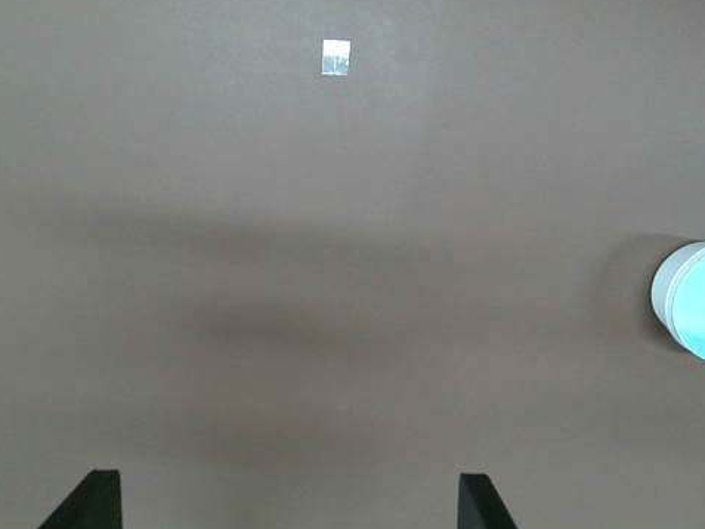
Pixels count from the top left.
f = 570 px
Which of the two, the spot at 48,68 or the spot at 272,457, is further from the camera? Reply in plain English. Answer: The spot at 272,457, by depth.
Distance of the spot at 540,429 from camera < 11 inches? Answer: no
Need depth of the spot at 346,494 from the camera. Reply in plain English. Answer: Around 25.1 inches.
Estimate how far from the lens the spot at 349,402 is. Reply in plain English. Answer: 24.0 inches, roughly.
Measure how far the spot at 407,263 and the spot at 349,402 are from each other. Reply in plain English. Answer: Roughly 6.4 inches.
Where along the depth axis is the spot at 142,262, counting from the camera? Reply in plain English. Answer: About 21.7 inches from the camera.
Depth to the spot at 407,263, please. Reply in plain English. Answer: That's 22.8 inches.
